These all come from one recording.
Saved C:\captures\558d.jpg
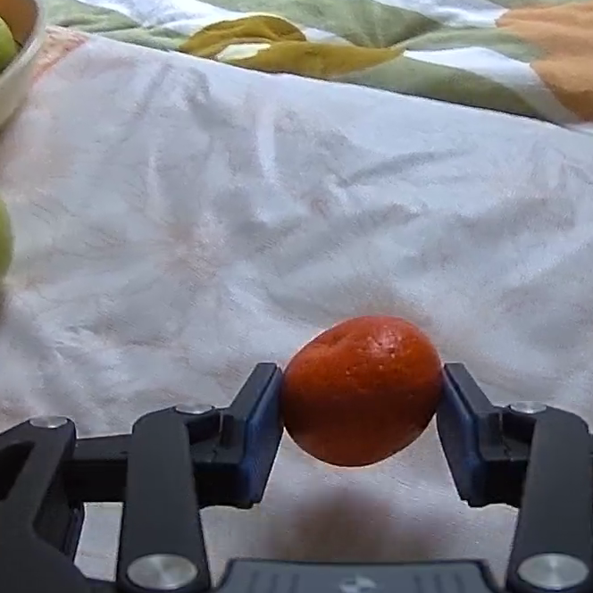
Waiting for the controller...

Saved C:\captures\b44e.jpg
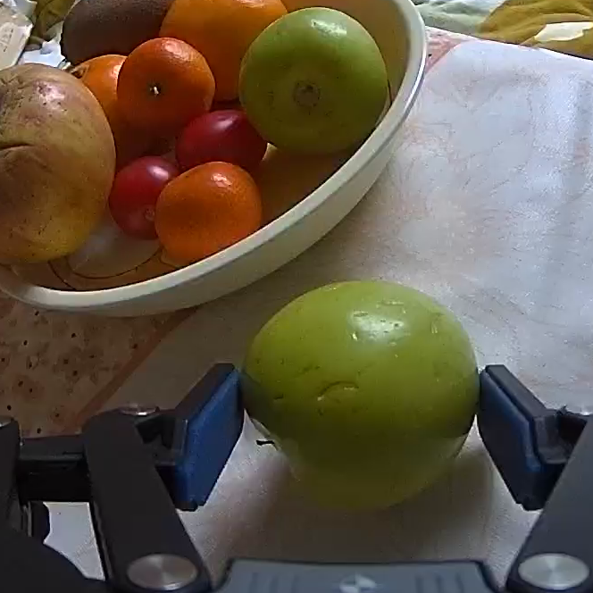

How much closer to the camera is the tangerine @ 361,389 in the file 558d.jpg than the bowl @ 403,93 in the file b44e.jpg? 9.0 cm.
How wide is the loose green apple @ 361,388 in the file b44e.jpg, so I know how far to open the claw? ~4.4 cm.
